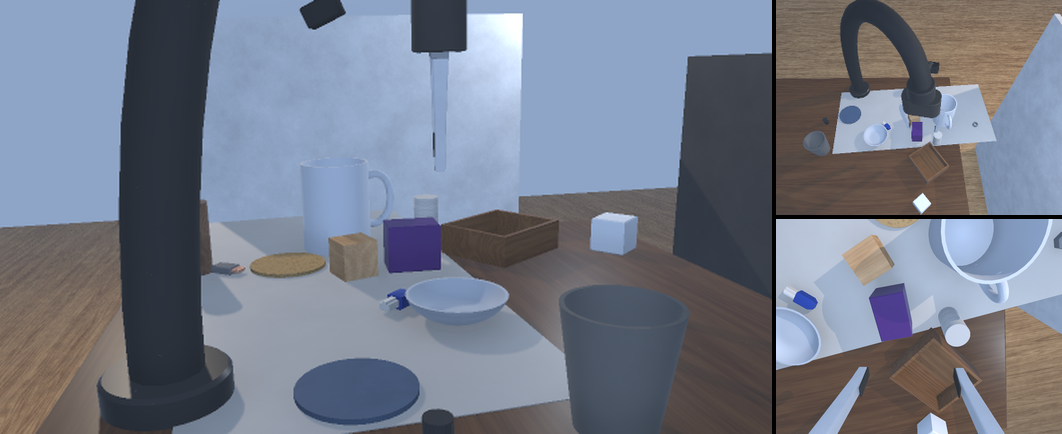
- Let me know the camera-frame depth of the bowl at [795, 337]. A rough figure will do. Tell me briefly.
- Depth: 29 centimetres.
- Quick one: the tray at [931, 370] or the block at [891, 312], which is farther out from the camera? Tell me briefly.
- The tray sits farther back.
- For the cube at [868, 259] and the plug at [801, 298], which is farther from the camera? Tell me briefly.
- It's the plug.
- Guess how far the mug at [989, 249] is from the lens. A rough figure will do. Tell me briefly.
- The mug at [989, 249] sits about 24 centimetres away.
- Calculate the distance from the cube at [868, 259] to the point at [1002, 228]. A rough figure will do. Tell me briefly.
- Somewhere around 16 centimetres.
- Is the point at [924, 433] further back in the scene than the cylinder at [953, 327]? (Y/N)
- Y
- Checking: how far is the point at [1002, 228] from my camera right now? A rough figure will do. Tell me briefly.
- The point at [1002, 228] sits about 22 centimetres away.
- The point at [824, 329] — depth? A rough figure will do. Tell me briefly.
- About 29 centimetres from the camera.
